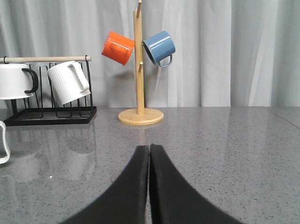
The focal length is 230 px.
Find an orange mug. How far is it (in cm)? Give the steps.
Position in the image: (118, 48)
Edges: (105, 43), (131, 54)
Size in pixels = √((131 - 105)² + (54 - 43)²) = 28 px
True size ≈ 7.4 cm
Distance from the camera = focal length · true size / size in pixels = 230 · 7.4 / 28 = 60.8 cm
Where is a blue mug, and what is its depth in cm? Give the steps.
Position in the image: (159, 47)
Edges: (149, 56), (173, 44)
Size in pixels = √((173 - 149)² + (56 - 44)²) = 27 px
True size ≈ 7.5 cm
Distance from the camera = focal length · true size / size in pixels = 230 · 7.5 / 27 = 63.9 cm
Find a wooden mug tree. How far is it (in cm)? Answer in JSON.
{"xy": [139, 65], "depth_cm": 62.0}
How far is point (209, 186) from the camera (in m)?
0.35
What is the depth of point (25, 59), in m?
0.64
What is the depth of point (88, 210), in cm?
6.2
